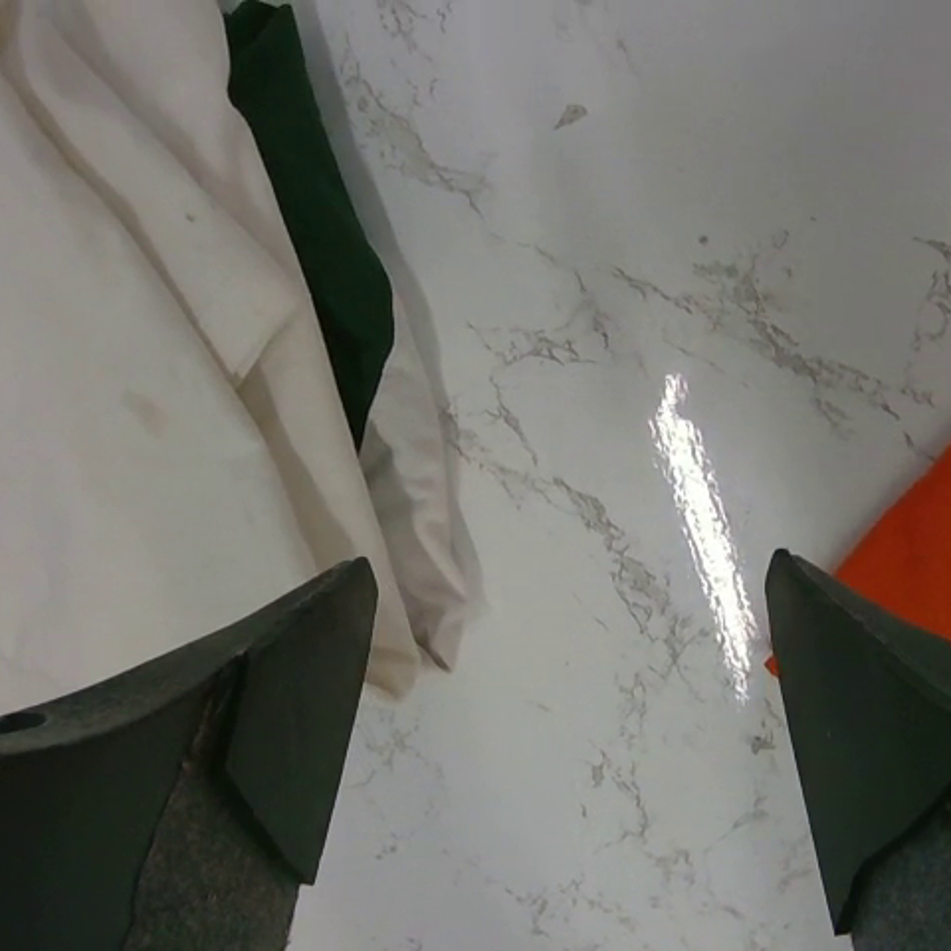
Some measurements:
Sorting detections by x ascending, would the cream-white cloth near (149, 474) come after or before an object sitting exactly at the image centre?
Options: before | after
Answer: before
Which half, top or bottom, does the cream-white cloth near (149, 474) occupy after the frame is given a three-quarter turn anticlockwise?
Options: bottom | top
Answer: top
